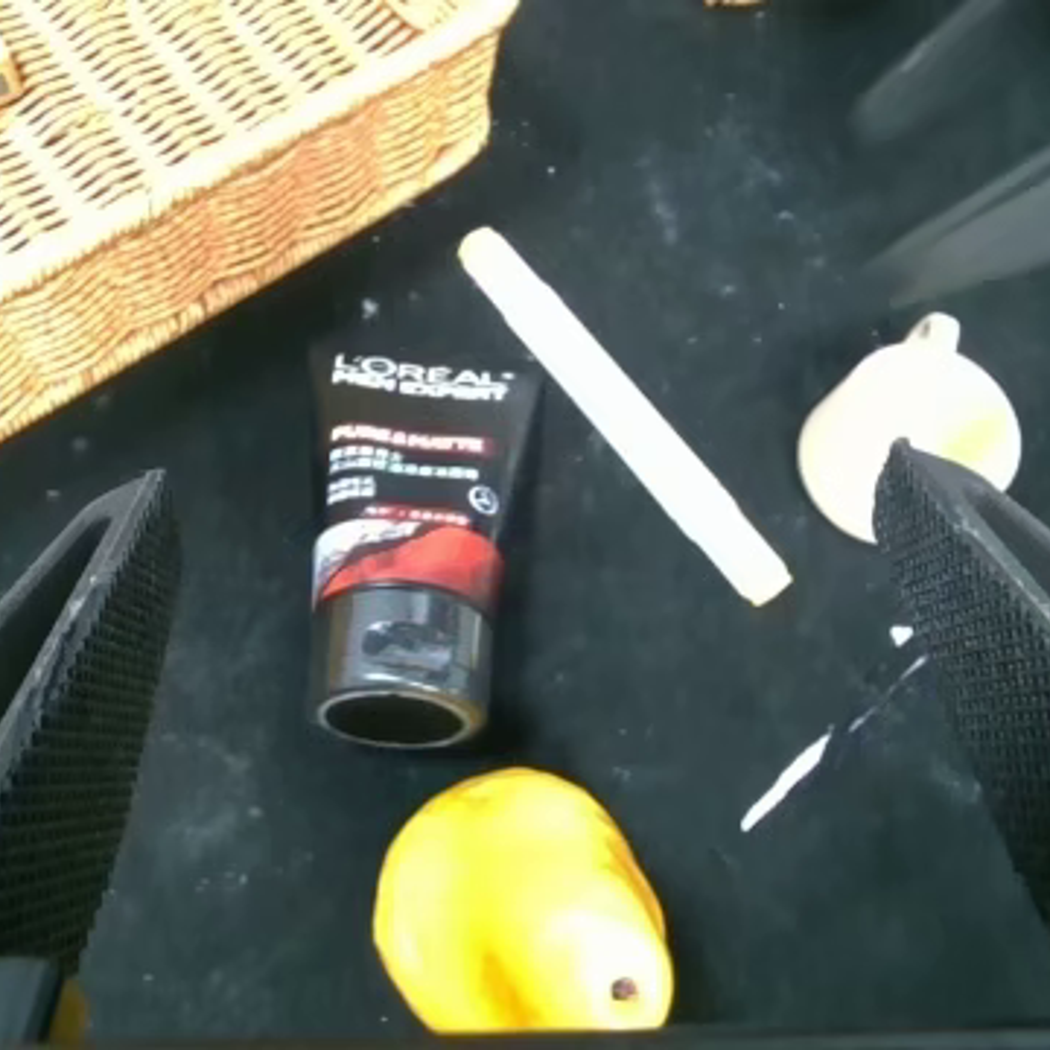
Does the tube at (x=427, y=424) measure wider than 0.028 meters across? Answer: yep
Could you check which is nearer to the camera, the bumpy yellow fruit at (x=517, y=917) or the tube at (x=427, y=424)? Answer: The bumpy yellow fruit, I think.
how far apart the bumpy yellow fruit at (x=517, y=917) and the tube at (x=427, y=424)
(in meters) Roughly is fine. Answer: I get 0.14 meters.
